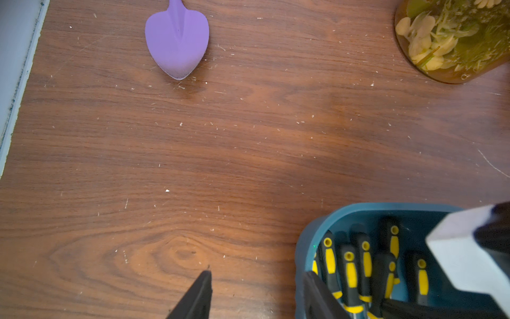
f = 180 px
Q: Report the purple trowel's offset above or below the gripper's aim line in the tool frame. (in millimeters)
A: up by 135 mm
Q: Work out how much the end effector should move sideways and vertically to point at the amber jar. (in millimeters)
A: right by 221 mm / up by 126 mm
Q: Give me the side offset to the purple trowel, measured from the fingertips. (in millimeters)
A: left by 94 mm
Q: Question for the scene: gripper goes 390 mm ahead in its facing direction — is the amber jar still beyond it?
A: no
